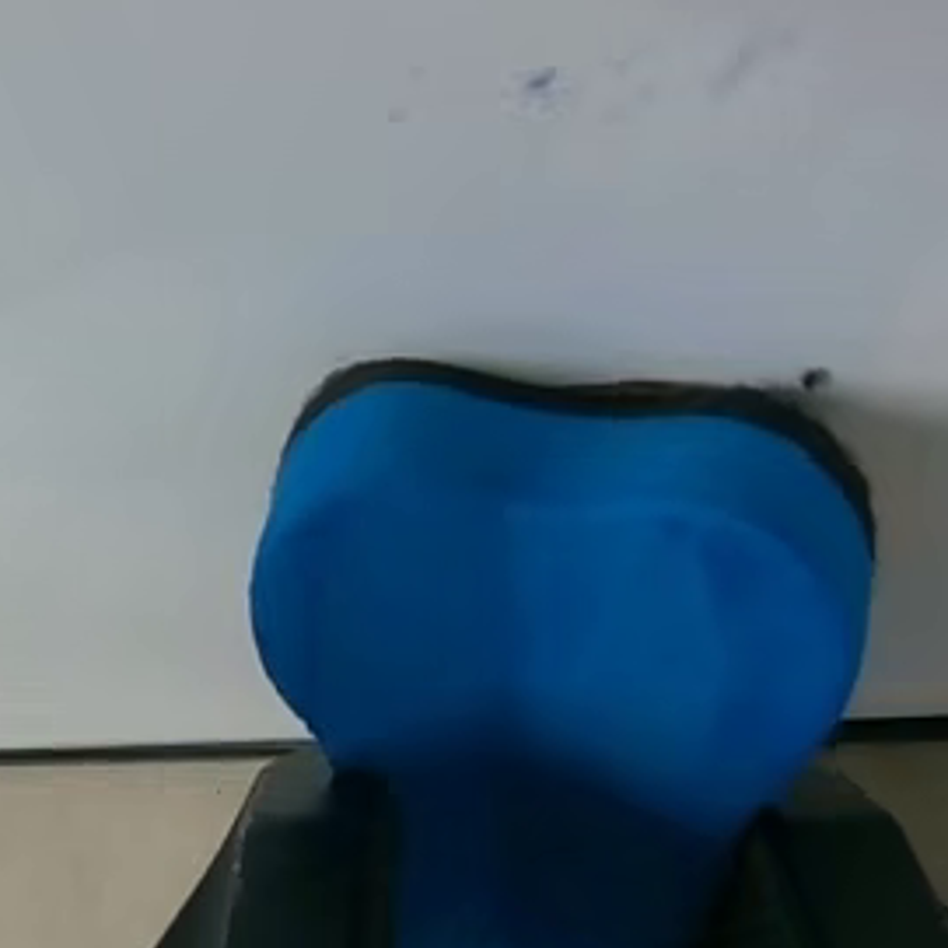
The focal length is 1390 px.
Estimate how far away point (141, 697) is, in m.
0.14
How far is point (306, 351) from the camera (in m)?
0.08
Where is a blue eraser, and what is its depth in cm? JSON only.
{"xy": [571, 610], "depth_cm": 7.5}
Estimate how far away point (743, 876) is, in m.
0.08
